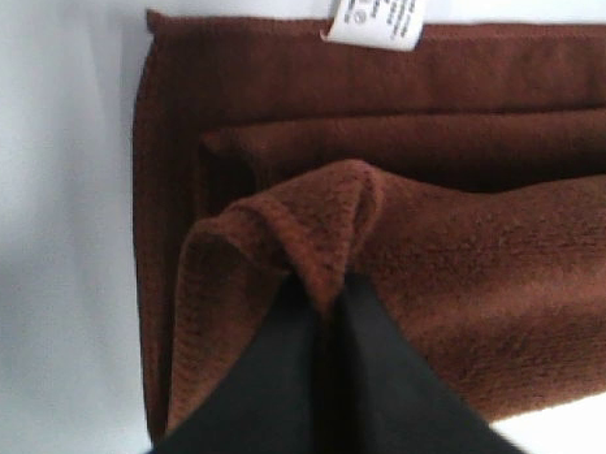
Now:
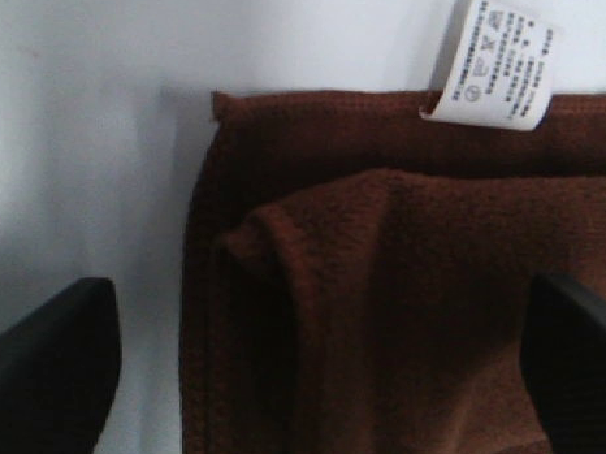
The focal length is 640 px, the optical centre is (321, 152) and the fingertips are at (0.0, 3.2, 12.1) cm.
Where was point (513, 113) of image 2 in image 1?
[394, 34]
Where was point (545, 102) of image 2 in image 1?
[419, 24]
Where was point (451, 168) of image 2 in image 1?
[352, 84]
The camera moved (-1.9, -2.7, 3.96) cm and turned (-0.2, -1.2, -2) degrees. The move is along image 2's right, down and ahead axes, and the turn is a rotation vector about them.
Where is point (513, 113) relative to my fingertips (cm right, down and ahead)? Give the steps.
In image 1: (394, 34)
Lens distortion: small
Without the rotation = (394, 34) rotated by (0.2, 1.2, 2) degrees = (412, 34)
Parallax in x = 412 − 513 = -101 px
Pixels from centre = 412 − 321 = 91 px
Depth = (focal length × move right − pixels from centre × move ahead) ÷ parallax = (640 × (-1.9) − 91 × 3.96) ÷ (-101) = (-1216 − 360.36) ÷ (-101) = -1576.36 ÷ (-101) = 15.6 cm
Right of the camera = (x − centre x) × depth ÷ focal length = (513 − 321) × 15.6 ÷ 640 = 4.7 cm
Down from the camera = (y − centre y) × depth ÷ focal length = (113 − 152) × 15.6 ÷ 640 = -1.0 cm
From the fingertips = (right, down, depth) − fingertips = (4.7, -1.0, 15.6) − (0.0, 3.2, 12.1) = (4.7, -4.2, 3.5) cm
Between the fingers? no
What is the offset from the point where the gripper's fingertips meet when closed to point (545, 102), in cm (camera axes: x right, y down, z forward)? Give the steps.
In image 1: (419, 24)
Lens distortion: small
Without the rotation = (419, 24) rotated by (0.2, 1.2, 2) degrees = (437, 25)
Parallax in x = 437 − 545 = -108 px
Pixels from centre = 437 − 321 = 116 px
Depth = (focal length × move right − pixels from centre × move ahead) ÷ parallax = (640 × (-1.9) − 116 × 3.96) ÷ (-108) = (-1216 − 459.36) ÷ (-108) = -1675.36 ÷ (-108) = 15.5 cm
Right of the camera = (x − centre x) × depth ÷ focal length = (545 − 321) × 15.5 ÷ 640 = 5.4 cm
Down from the camera = (y − centre y) × depth ÷ focal length = (102 − 152) × 15.5 ÷ 640 = -1.2 cm
From the fingertips = (right, down, depth) − fingertips = (5.4, -1.2, 15.5) − (0.0, 3.2, 12.1) = (5.4, -4.4, 3.4) cm
Between the fingers? no
